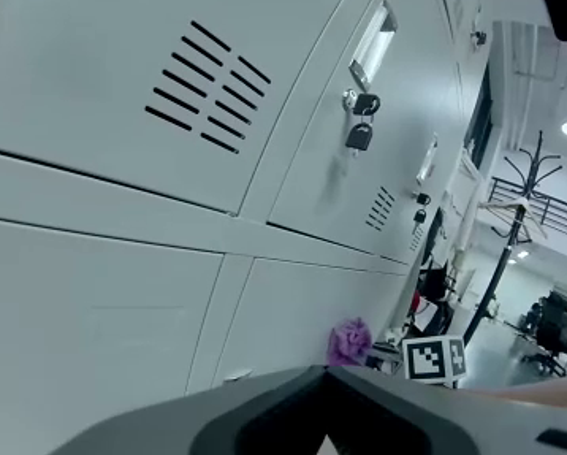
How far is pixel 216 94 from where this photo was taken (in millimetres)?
144

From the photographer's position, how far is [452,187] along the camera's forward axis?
1.230 m

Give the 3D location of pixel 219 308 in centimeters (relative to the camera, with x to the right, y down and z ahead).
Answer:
(-5.8, 7.0, 20.4)

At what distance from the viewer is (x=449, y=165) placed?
0.586 meters

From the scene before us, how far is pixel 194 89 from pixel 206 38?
32 mm

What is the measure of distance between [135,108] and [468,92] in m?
0.772

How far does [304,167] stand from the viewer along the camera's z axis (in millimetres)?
217

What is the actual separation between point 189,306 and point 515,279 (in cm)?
683.1

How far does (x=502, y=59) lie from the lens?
2810 millimetres

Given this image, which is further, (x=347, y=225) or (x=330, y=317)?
(x=330, y=317)

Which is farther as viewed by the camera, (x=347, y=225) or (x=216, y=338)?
(x=347, y=225)

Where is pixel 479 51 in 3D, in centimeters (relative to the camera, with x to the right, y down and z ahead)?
(55.3, -55.2, 49.1)

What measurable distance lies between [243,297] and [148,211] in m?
0.117

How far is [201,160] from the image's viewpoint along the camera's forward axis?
0.155 metres

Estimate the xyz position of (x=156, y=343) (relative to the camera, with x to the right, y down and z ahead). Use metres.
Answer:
(-0.103, 0.088, 0.169)

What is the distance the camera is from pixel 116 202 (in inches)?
5.01

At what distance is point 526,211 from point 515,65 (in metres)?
4.533

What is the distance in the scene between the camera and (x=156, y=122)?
128 millimetres

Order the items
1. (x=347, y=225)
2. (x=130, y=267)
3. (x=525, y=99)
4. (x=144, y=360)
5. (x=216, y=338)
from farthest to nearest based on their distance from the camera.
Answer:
(x=525, y=99) > (x=347, y=225) > (x=216, y=338) > (x=144, y=360) > (x=130, y=267)

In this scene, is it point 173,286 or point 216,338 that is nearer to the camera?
point 173,286

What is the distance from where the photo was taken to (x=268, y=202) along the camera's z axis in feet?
0.667

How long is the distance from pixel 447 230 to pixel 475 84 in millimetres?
888

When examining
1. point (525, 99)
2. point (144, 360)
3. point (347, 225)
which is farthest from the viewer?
point (525, 99)
